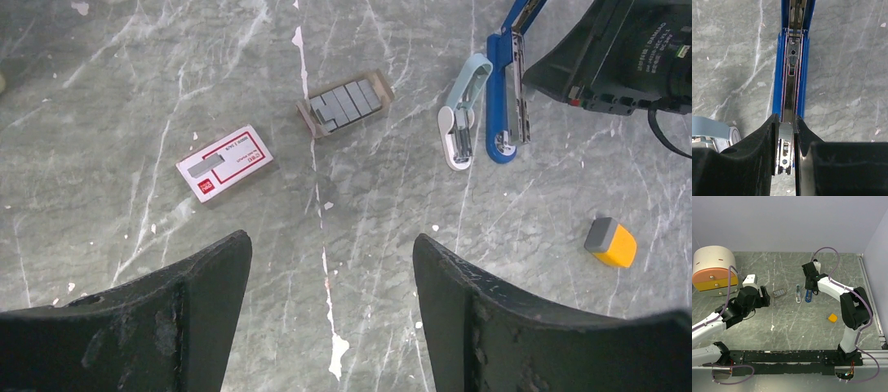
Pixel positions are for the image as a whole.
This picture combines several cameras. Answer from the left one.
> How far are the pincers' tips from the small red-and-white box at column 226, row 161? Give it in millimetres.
171 millimetres.
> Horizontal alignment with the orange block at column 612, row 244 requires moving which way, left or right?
Right.
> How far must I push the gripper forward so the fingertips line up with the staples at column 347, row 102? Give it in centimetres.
20.5 centimetres.
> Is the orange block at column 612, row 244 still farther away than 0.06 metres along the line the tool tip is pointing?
Yes.
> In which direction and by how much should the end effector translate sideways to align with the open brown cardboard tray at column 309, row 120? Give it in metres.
Left: 0.027 metres.
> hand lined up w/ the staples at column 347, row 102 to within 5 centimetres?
No.
